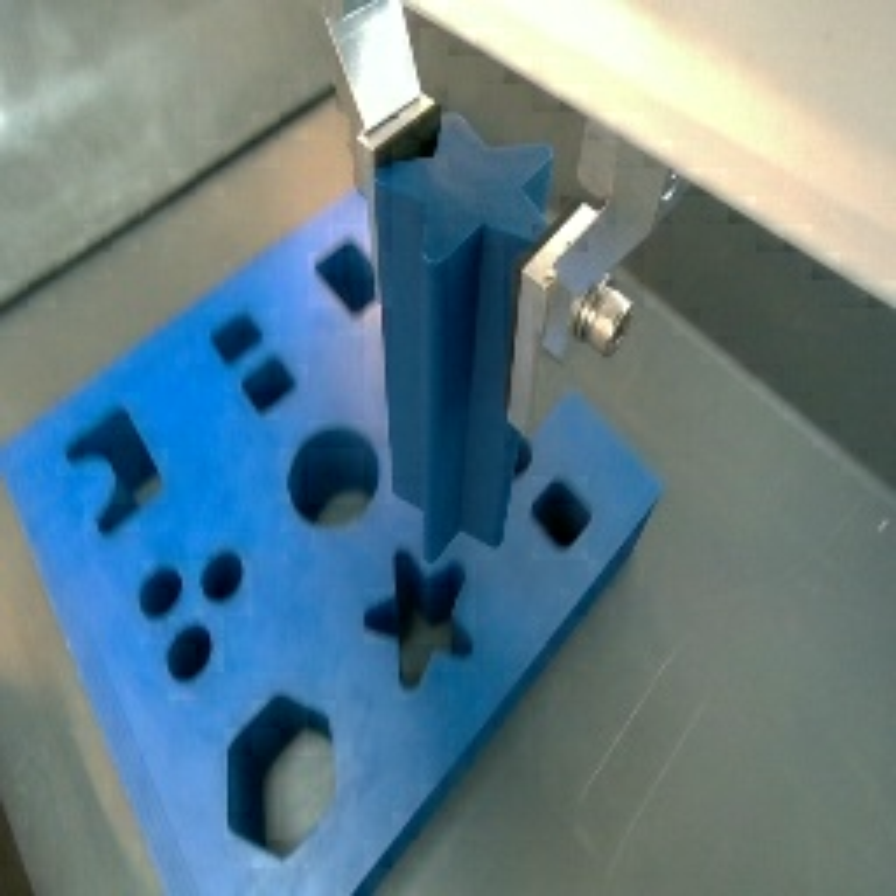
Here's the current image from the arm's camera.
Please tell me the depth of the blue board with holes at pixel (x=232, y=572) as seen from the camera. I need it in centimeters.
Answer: 25.0 centimetres.
